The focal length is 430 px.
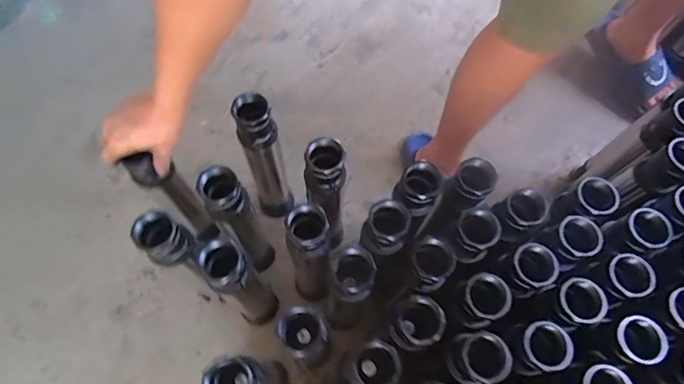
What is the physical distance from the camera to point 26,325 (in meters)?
0.854

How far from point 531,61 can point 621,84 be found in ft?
2.000

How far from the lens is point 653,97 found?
1060mm

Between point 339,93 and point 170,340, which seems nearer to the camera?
point 170,340

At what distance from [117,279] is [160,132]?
519 millimetres

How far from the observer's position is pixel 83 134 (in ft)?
3.390

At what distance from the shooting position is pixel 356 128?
105.2 cm

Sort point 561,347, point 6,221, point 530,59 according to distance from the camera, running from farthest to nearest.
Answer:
point 6,221 → point 530,59 → point 561,347

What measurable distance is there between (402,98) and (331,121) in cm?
18.8

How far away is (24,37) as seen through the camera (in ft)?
3.753

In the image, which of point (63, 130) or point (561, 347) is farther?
point (63, 130)

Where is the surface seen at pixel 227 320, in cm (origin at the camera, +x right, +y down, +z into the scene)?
(-22.8, 25.6, 86.8)

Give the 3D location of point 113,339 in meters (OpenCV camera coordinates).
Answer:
(-0.441, 0.286, 0.839)

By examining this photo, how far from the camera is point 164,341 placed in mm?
848

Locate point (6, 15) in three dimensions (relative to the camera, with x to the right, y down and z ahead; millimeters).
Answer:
(-891, -469, 1155)

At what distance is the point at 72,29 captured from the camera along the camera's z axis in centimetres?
119.4

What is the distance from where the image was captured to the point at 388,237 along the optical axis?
56.0 centimetres

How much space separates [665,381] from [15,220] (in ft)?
4.004

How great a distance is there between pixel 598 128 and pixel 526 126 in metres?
0.169

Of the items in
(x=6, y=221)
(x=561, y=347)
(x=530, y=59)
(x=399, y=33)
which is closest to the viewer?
(x=561, y=347)

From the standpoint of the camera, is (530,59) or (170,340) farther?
(170,340)

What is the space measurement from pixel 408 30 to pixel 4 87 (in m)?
1.057

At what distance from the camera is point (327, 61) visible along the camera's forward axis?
1.132 meters
